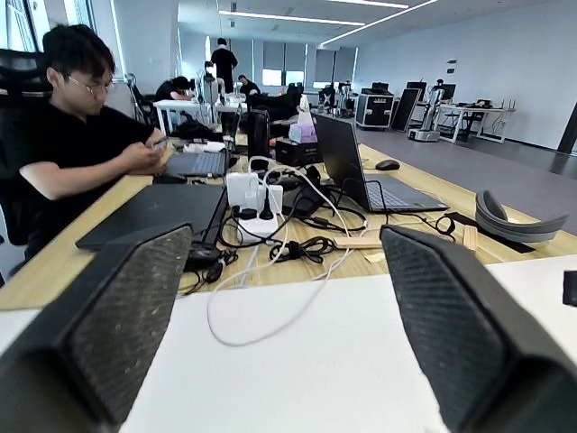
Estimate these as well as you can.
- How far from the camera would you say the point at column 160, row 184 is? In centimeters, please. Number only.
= 81.9
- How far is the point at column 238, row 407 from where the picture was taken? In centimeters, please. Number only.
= 27.7
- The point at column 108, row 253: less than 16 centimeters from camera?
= yes
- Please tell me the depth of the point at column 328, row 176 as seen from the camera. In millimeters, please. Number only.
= 1044
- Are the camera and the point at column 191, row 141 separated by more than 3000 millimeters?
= no
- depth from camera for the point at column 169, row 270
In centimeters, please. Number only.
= 8.4
